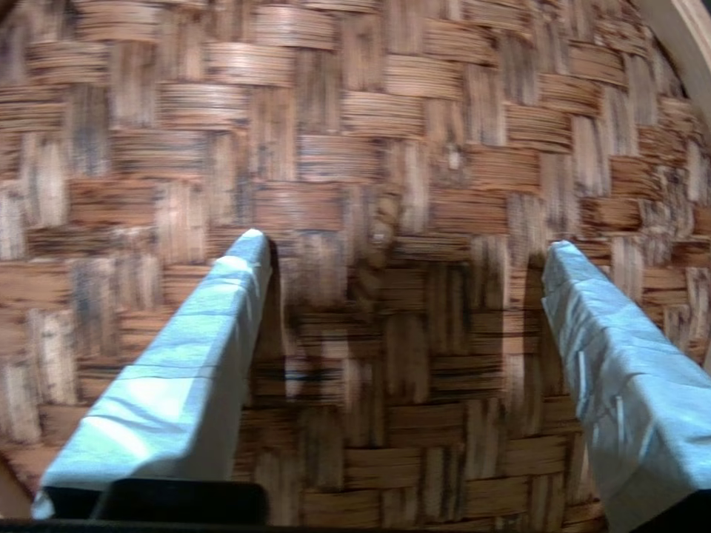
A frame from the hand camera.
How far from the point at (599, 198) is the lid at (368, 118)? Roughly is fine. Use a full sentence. Between the lid at (368, 118) and the point at (599, 198), the distance is 0.08 m.
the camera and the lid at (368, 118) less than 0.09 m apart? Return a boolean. False
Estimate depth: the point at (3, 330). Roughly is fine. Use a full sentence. The estimated depth of the point at (3, 330) from the camera is 0.14 m.
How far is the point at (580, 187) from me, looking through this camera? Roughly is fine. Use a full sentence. The point at (580, 187) sits 0.16 m from the camera.
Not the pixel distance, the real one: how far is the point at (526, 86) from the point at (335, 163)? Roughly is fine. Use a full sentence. A straight line from the point at (526, 86) to the point at (335, 163) would be 0.07 m long.
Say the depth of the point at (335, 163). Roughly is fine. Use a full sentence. The camera is separated from the point at (335, 163) by 0.14 m.
